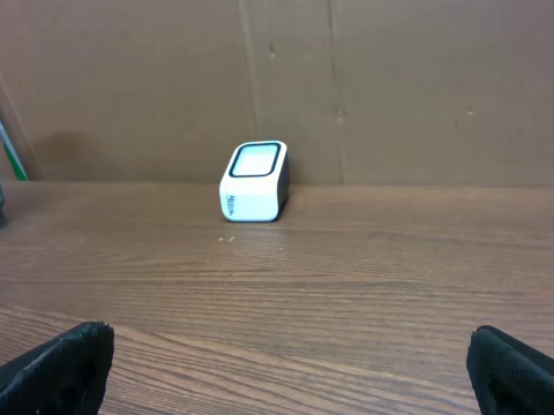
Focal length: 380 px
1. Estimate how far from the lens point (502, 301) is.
13.6 in
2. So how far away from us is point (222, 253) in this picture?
19.7 in
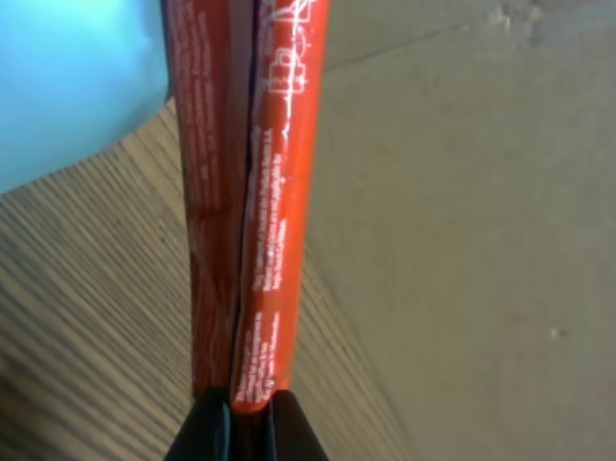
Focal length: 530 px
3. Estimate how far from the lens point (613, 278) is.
10.8 in
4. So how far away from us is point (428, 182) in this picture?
10.0 in
